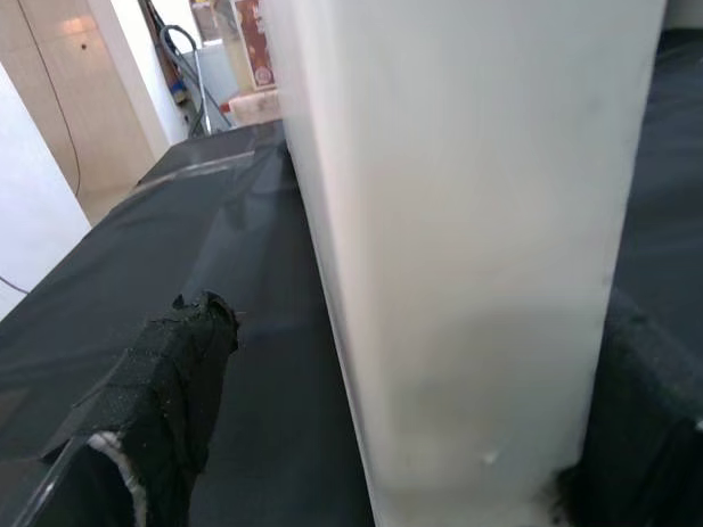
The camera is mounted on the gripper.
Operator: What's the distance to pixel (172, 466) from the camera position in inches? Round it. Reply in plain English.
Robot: I'd say 3 inches.
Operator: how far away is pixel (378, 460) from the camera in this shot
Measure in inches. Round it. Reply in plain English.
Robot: 3 inches or so.
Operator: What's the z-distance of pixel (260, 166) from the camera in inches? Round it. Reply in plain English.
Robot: Close to 18 inches.
